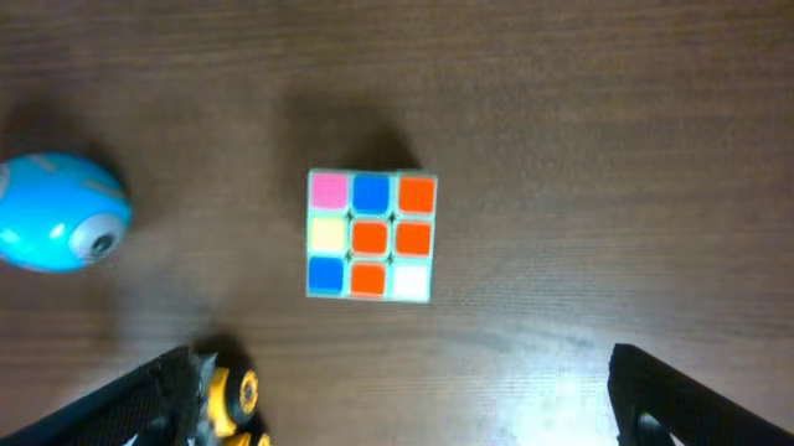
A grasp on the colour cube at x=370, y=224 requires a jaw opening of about five centimetres.
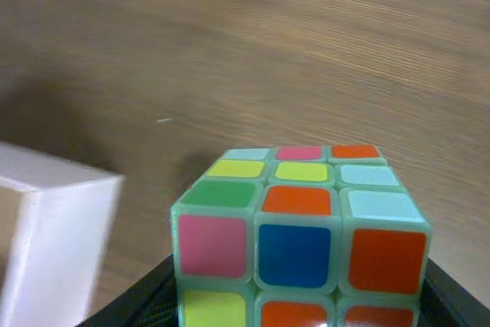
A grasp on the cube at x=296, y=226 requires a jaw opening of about two centimetres.
